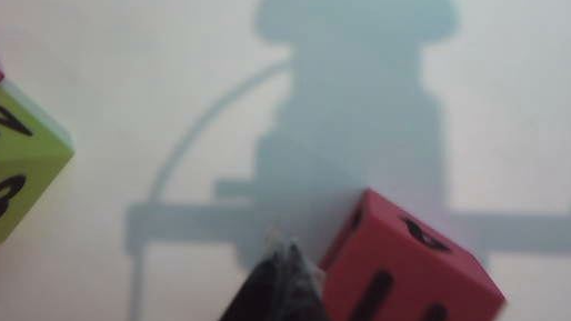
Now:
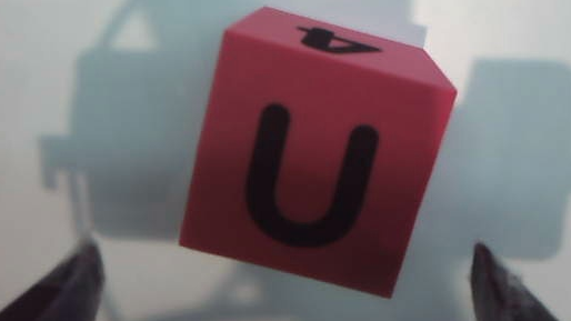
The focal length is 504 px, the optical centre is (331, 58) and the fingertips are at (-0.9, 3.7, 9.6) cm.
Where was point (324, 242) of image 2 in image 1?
out of view
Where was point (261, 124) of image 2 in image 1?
[372, 283]
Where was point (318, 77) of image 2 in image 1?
[418, 261]
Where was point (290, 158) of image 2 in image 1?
[385, 312]
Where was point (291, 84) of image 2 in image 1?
[399, 261]
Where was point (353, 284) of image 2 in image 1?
out of view
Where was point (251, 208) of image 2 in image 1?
out of view
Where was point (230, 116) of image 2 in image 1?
[352, 270]
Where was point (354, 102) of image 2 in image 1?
[437, 286]
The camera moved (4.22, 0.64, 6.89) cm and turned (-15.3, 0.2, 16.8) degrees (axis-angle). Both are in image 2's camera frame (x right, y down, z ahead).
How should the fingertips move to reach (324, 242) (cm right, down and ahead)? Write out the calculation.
Match in image 1: out of view, so can't triangulate
Depth by eye ≈ 11.5 cm
Right of the camera = (x − centre x) × depth / focal length = (324 − 331) × 11.5 / 504 = -0.2 cm
Down from the camera = (y − centre y) × depth / focal length = (242 − 58) × 11.5 / 504 = 4.2 cm
Offset = (right, down, depth) − fingertips = (-0.2, 4.2, 11.5) − (-0.9, 3.7, 9.6) = (0.7, 0.5, 1.9) cm
Would closing now pinch that exact spot? maybe
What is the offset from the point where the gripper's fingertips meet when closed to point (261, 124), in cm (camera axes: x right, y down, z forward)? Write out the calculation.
Match in image 1: (372, 283)
Lens distortion: small
Corrected for the turn = (372, 283) rotated by (15.3, -0.2, -16.8) degrees = (407, 118)
Disparity in x = 407 − 261 = 146 px
Pixels from centre = 407 − 331 = 76 px
Depth = (focal length × move right − pixels from centre × move ahead) / disparity = (504 × 4.22 − 76 × 6.89) / 146 = (2126.88 − 523.64) / 146 = 1603.24 / 146 = 11.0 cm
Right of the camera = (x − centre x) × depth / focal length = (261 − 331) × 11.0 / 504 = -1.5 cm
Down from the camera = (y − centre y) × depth / focal length = (124 − 58) × 11.0 / 504 = 1.4 cm
Offset = (right, down, depth) − fingertips = (-1.5, 1.4, 11.0) − (-0.9, 3.7, 9.6) = (-0.6, -2.3, 1.4) cm
Would closing now pinch that exact spot? no
